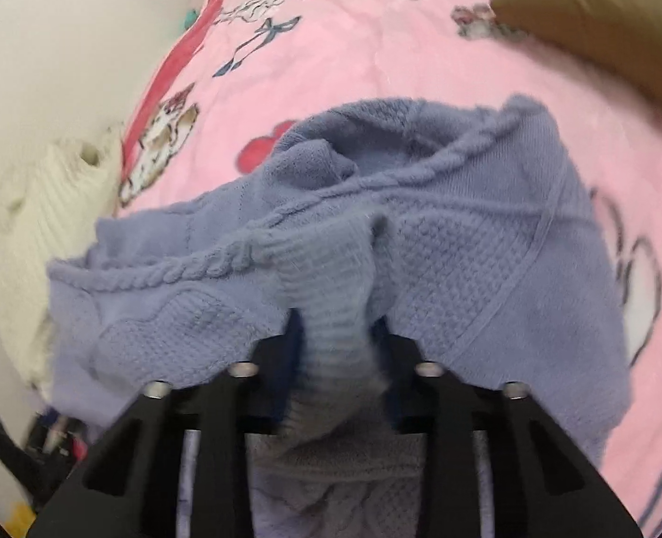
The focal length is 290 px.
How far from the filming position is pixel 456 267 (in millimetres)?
147

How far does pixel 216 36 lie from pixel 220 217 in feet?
2.177

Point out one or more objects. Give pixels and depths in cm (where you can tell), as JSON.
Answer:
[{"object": "bed", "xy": [423, 50], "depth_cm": 23.4}, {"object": "ribbed hem", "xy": [331, 288]}]

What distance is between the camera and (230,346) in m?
0.146

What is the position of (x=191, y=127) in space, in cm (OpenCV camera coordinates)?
(-20.4, -20.1, 35.3)

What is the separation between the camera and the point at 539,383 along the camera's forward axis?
11.6 cm

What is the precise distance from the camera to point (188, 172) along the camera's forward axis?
1.034 ft

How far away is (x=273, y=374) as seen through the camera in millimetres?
80

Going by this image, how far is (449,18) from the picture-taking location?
0.770 feet

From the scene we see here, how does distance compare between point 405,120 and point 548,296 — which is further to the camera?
point 405,120

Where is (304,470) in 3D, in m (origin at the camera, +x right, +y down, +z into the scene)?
(-0.014, 0.101, 0.120)

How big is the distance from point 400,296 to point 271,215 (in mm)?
90

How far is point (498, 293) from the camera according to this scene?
0.138 metres

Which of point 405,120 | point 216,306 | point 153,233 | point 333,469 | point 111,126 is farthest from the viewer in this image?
point 111,126

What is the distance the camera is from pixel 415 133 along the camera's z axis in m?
0.180

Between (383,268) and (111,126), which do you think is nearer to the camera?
(383,268)

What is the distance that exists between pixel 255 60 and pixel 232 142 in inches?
7.23

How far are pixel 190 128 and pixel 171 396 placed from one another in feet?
1.328
